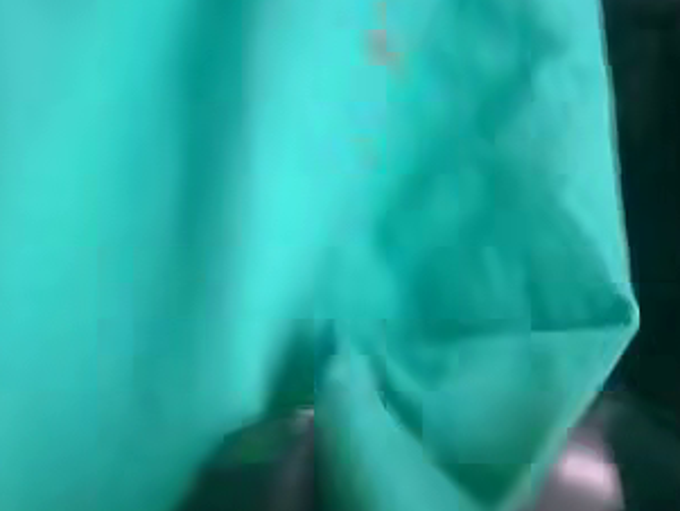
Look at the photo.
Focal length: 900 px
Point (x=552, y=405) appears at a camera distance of 10.8 centimeters.
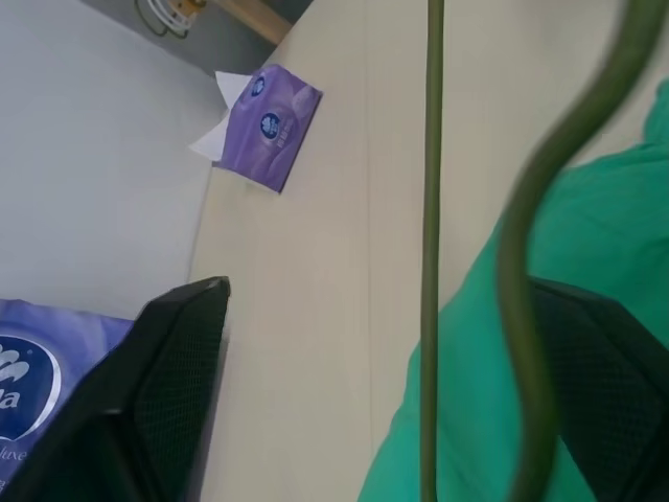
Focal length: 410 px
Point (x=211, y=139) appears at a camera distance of 45.6 centimeters.
